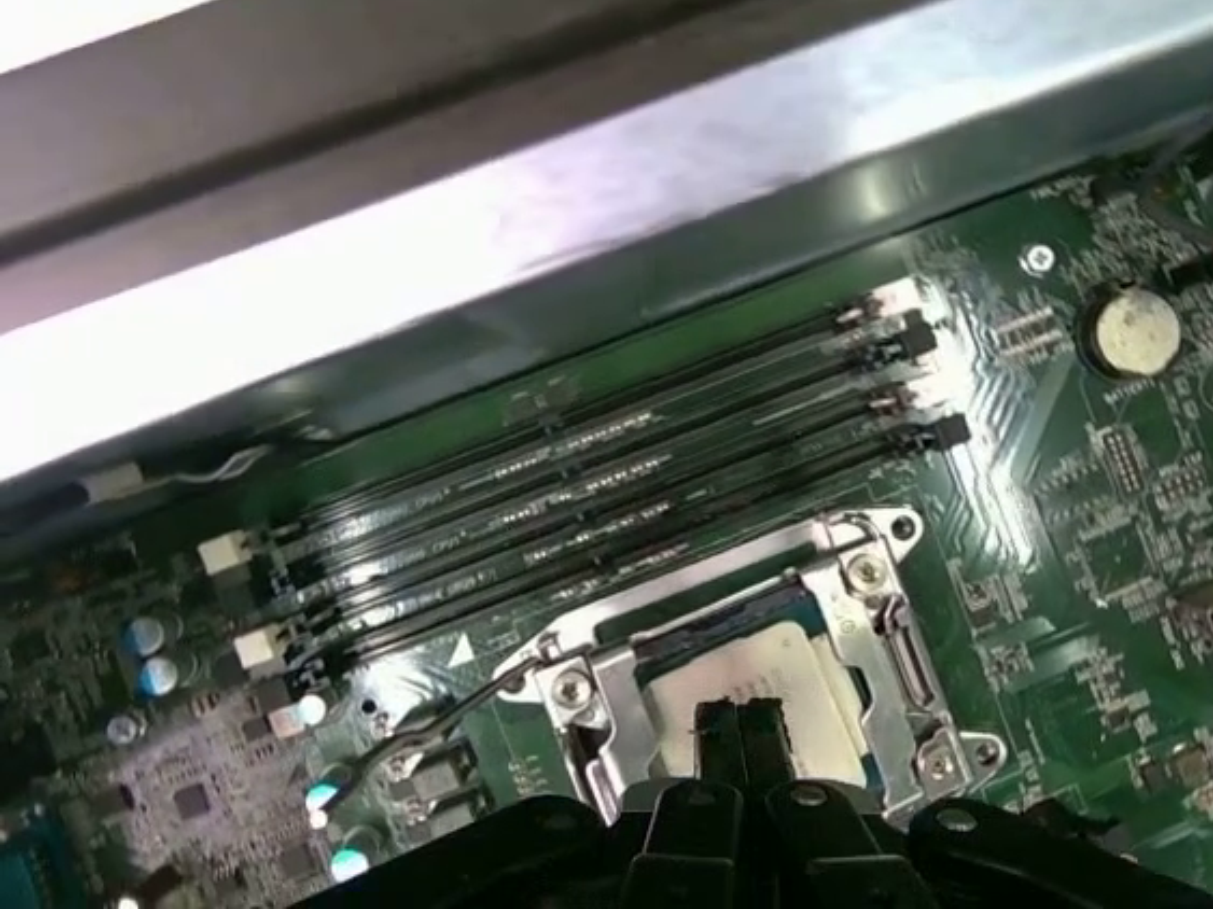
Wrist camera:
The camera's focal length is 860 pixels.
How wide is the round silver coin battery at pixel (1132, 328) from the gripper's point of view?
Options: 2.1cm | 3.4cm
2.1cm
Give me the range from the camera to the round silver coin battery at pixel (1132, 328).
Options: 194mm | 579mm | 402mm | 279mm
194mm
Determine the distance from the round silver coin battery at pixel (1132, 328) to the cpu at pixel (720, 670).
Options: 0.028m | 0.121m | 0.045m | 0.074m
0.121m
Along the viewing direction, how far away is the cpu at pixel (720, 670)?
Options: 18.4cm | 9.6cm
18.4cm
